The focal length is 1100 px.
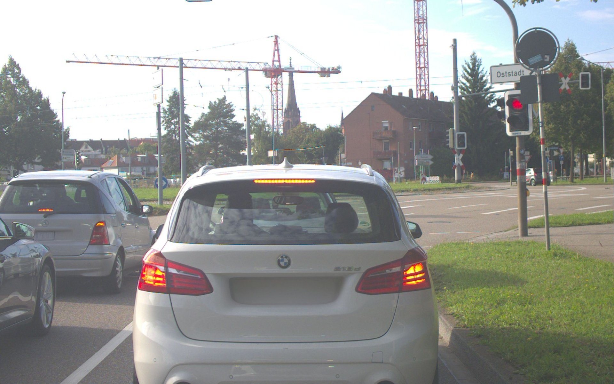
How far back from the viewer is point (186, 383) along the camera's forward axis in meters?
5.81

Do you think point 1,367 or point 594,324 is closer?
point 1,367

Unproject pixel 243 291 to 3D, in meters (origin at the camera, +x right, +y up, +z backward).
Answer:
(-0.31, -0.53, -5.64)

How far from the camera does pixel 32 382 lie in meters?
7.98

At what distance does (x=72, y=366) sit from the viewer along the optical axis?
8773mm

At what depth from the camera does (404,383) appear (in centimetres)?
578

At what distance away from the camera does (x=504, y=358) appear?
8077mm

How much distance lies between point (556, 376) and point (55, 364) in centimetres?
403

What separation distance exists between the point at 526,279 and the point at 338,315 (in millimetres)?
7711

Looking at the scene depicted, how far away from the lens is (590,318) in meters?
9.73

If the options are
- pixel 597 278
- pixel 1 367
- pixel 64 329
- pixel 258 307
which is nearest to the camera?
pixel 258 307

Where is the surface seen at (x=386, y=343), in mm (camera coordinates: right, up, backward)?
(435, -823, -5860)

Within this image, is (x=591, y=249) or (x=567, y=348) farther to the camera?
(x=591, y=249)

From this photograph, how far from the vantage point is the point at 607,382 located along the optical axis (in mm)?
6948

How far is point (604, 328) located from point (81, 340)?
15.2ft

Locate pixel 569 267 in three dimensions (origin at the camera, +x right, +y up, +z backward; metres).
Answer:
(3.55, -1.05, -14.72)

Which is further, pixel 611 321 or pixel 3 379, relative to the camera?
pixel 611 321

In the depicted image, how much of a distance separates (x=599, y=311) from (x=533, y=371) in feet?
8.74

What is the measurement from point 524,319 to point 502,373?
2173 millimetres

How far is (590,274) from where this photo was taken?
534 inches

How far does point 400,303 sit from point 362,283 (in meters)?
0.26

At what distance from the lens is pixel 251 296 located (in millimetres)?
5865

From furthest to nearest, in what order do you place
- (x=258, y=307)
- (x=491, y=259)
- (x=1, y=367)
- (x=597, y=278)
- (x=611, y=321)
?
(x=491, y=259), (x=597, y=278), (x=611, y=321), (x=1, y=367), (x=258, y=307)
